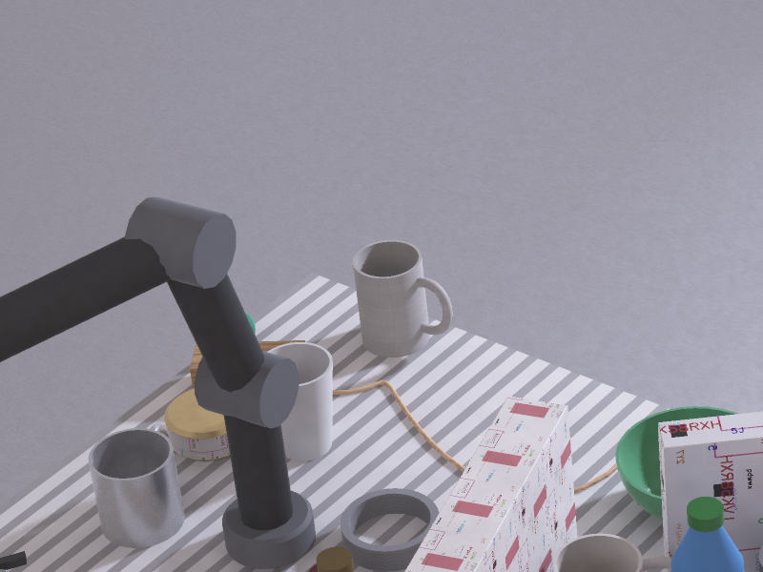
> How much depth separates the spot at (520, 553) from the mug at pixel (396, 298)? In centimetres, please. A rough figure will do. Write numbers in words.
Forty-four centimetres
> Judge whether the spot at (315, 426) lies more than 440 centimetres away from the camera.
No
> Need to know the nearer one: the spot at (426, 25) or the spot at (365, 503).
The spot at (365, 503)
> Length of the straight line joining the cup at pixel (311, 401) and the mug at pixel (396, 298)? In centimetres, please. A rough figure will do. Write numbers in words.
Nineteen centimetres
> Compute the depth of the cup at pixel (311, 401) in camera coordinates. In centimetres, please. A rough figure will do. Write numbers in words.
Two hundred sixty centimetres
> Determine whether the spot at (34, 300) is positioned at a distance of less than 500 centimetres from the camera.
Yes
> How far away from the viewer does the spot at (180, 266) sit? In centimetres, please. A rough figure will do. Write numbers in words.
Two hundred twenty-seven centimetres
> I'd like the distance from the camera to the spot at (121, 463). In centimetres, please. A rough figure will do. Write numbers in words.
Two hundred sixty centimetres
